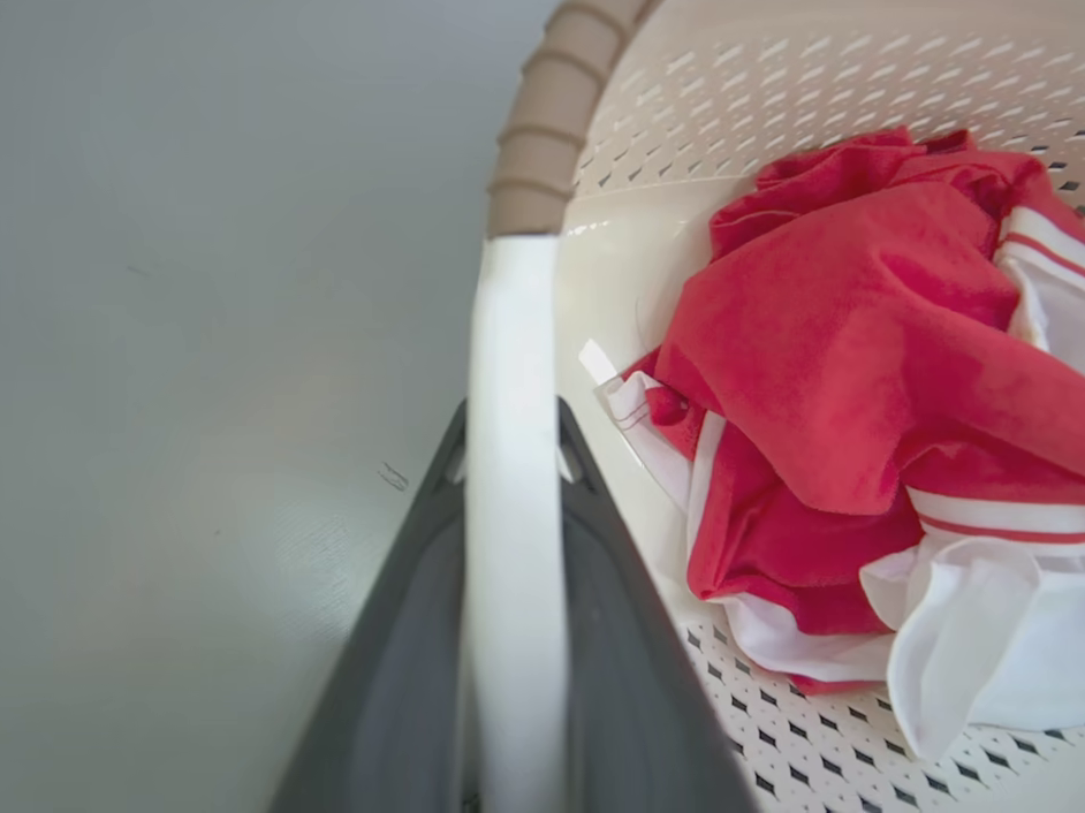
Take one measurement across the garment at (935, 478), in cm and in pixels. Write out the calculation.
Physical size: about 18.2 cm
Opposite edges: (791, 156), (1047, 727)
Size in the image = sqrt((1047 - 791)^2 + (727 - 156)^2) = 626 px
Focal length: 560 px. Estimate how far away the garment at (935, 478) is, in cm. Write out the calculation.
Depth = focal length * physical size / size in the image = 560 * 18.2 / 626 = 16.3 cm
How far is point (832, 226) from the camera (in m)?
0.15
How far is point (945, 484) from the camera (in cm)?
16.0
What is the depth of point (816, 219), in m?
0.16
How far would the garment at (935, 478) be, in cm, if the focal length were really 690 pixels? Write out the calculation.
Depth = focal length * physical size / size in the image = 690 * 18.2 / 626 = 20.1 cm
